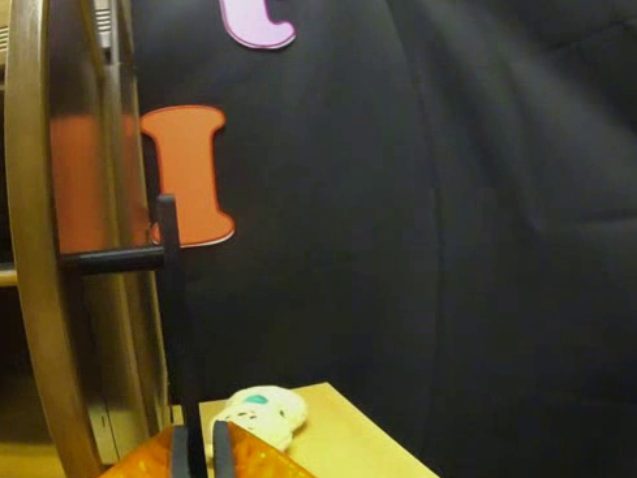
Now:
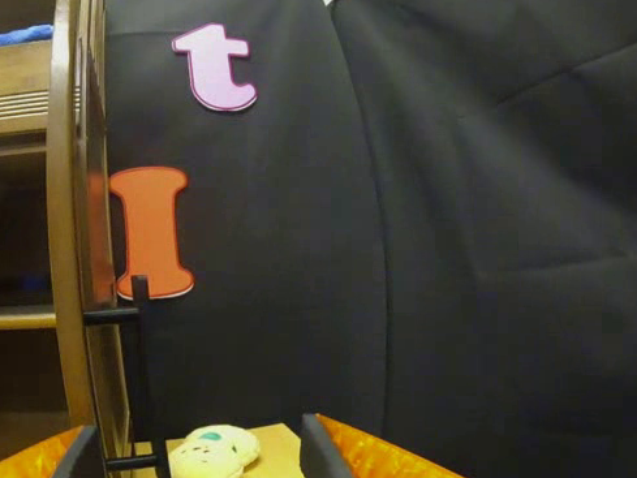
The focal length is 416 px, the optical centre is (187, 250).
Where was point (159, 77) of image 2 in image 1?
[189, 15]
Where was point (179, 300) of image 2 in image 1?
[218, 247]
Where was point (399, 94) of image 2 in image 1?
[445, 36]
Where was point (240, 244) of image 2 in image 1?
[284, 190]
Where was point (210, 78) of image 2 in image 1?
[244, 16]
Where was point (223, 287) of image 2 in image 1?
[265, 234]
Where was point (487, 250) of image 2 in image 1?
[544, 202]
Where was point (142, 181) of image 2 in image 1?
[176, 121]
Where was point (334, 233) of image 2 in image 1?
[382, 180]
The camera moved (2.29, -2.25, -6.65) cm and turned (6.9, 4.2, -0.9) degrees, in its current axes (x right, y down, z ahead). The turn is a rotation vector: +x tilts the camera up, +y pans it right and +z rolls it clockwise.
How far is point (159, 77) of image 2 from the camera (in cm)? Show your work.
Same point in image 1: (189, 15)
Lens distortion: too large to triangulate
Estimated depth ≈ 96.8 cm
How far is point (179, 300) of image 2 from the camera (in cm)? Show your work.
Same point in image 1: (218, 247)
Lens distortion: too large to triangulate
Estimated depth ≈ 95.6 cm
